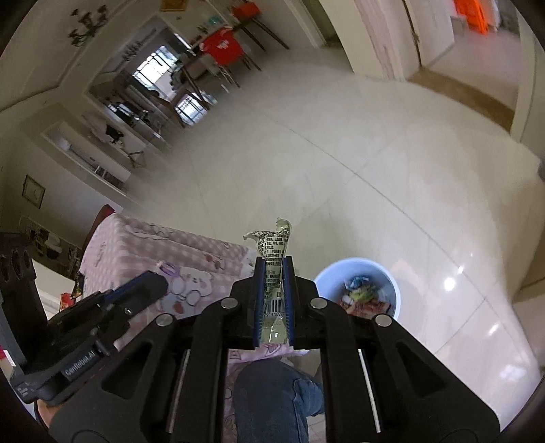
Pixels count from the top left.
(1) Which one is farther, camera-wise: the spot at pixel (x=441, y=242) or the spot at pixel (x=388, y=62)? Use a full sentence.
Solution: Between the spot at pixel (x=441, y=242) and the spot at pixel (x=388, y=62), the greater distance from the camera belongs to the spot at pixel (x=388, y=62).
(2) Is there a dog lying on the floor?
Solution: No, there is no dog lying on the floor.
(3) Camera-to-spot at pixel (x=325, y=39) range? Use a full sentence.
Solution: Seen from the camera, the spot at pixel (x=325, y=39) lies at a depth of 188.6 cm.
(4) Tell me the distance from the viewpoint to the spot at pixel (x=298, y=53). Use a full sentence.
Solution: From the viewpoint of this photo, the spot at pixel (x=298, y=53) is 211.2 cm away.
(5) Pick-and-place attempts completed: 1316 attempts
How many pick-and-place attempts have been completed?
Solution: A total of 1316 attempts have been completed.
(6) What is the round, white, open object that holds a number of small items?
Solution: It is a bowl.
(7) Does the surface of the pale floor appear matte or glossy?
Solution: Glossy
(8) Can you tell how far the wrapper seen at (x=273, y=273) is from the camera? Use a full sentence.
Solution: The wrapper seen at (x=273, y=273) has a depth from the camera of 12.6 cm.
